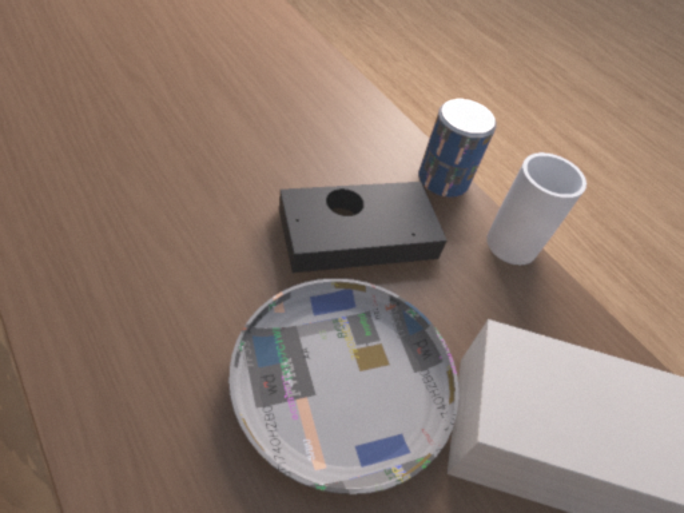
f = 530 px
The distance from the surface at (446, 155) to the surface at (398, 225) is 0.118m.
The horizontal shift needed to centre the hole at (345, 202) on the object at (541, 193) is 0.223m.
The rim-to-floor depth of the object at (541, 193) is 0.117m.
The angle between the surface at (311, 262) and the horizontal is 90°.
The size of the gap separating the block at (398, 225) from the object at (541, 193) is 0.072m.
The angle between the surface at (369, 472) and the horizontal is 24°.
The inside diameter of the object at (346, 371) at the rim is 0.212m.
